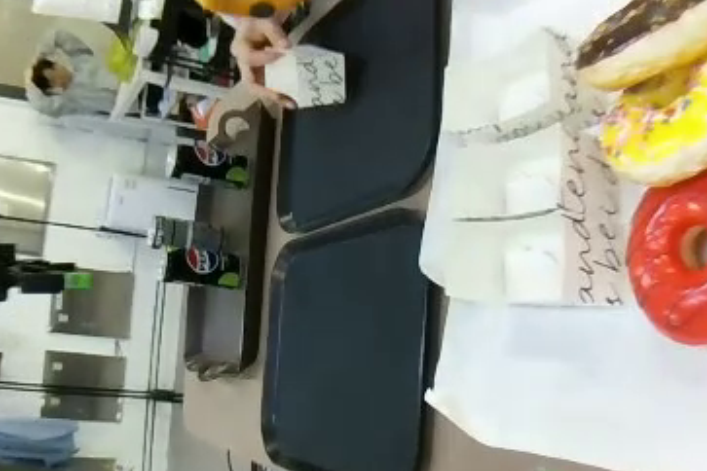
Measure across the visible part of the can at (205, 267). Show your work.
Actual span: about 9.6 cm
Endpoints: (164, 263), (240, 271)
Apparent span = sqrt((240 - 164)^2 + (271 - 263)^2) = 76 px
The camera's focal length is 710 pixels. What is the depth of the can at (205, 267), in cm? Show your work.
Depth = focal length * actual span / apparent span = 710 * 9.6 / 76 = 89.7 cm
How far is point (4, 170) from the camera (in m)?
3.061
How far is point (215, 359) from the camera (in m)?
0.892
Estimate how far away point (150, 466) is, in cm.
313.7
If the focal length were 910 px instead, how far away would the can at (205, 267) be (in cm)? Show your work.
Depth = focal length * actual span / apparent span = 910 * 9.6 / 76 = 114.9 cm
